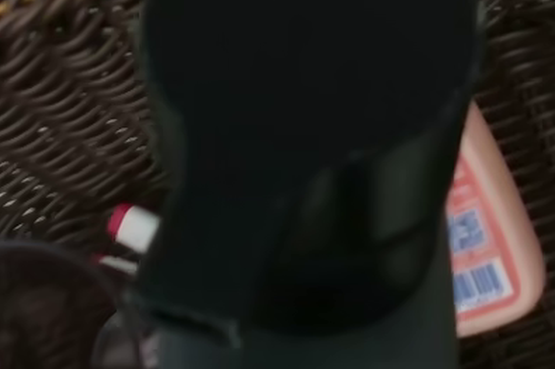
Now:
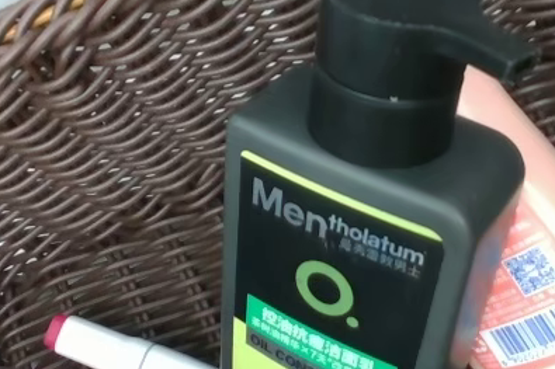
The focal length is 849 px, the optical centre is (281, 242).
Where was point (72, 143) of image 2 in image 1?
[82, 103]
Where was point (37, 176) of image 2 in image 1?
[48, 135]
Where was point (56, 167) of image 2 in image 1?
[67, 127]
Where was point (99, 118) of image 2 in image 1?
[109, 79]
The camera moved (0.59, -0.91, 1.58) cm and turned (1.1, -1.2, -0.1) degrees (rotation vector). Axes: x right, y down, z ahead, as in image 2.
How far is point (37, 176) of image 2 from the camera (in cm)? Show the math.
Match in image 1: (48, 135)
Lens distortion: small
Without the rotation = (48, 135) rotated by (-1.1, 1.2, 0.1) degrees = (68, 152)
Shift in x = 68 − 37 = 31 px
Pixels from centre = 68 − 281 = -213 px
Depth = (focal length × move right − pixels from centre × move ahead) ÷ shift = (849 × 0.59 − (-213) × 1.58) ÷ 31 = (500.91 − (-336.54)) ÷ 31 = 837.45 ÷ 31 = 27.0 cm
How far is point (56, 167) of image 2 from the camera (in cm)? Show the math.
Match in image 1: (67, 127)
Lens distortion: small
Without the rotation = (67, 127) rotated by (-1.1, 1.2, 0.1) degrees = (86, 144)
Shift in x = 86 − 56 = 30 px
Pixels from centre = 86 − 281 = -195 px
Depth = (focal length × move right − pixels from centre × move ahead) ÷ shift = (849 × 0.59 − (-195) × 1.58) ÷ 30 = (500.91 − (-308.1)) ÷ 30 = 809.01 ÷ 30 = 27.0 cm
